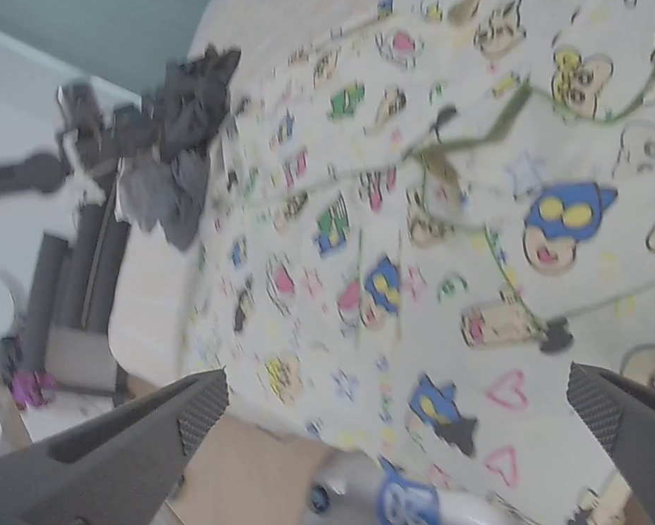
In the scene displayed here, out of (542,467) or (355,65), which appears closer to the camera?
(542,467)

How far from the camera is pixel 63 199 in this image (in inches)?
89.61

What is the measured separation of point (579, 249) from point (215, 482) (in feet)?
5.064

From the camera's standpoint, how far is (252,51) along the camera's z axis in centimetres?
65.5

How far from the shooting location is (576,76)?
162mm

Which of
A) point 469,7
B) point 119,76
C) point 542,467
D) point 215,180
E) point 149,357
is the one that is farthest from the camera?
point 119,76

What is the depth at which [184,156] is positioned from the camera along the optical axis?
645mm

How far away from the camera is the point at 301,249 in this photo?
0.344 meters

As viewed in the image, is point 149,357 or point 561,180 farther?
point 149,357

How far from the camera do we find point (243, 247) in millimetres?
439

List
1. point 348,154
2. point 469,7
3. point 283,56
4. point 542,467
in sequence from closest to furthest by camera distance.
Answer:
point 542,467, point 469,7, point 348,154, point 283,56

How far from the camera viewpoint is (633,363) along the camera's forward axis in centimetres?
12.9

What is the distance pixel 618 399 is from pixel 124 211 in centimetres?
94.4

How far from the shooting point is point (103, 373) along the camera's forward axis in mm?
2352

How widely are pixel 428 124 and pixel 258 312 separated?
25.1cm

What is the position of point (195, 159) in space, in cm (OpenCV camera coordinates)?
(-24.7, -18.0, 64.2)

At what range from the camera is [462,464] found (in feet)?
0.629

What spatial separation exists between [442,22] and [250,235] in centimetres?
30.7

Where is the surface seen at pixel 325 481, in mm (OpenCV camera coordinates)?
(-11, 322, 511)

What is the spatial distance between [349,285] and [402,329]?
0.064m

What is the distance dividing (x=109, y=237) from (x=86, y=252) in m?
0.175

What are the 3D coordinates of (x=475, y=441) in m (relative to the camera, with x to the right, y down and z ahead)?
(0.077, 0.101, 0.184)
